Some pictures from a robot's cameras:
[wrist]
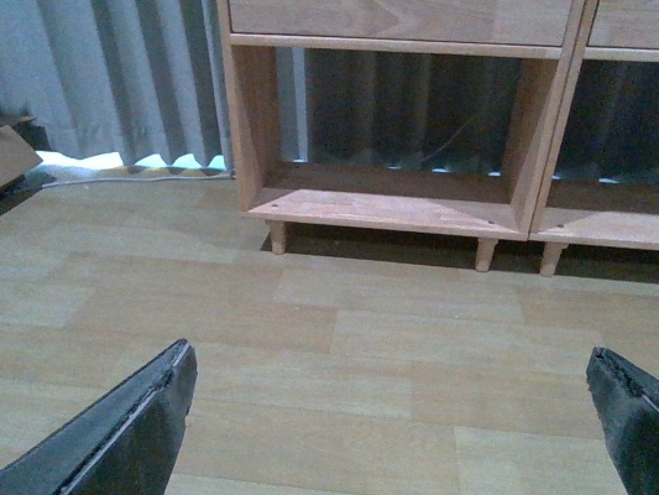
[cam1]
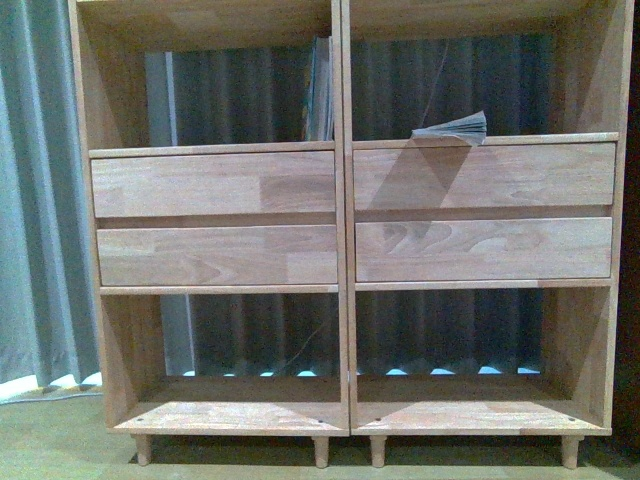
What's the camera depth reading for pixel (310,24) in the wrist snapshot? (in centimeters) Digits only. 82.0
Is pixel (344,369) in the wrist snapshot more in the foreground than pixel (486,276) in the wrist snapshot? Yes.
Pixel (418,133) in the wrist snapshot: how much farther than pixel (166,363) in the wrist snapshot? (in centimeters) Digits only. 110.3
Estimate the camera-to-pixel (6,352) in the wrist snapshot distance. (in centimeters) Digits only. 86.6
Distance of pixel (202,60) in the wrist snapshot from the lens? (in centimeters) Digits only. 125.4
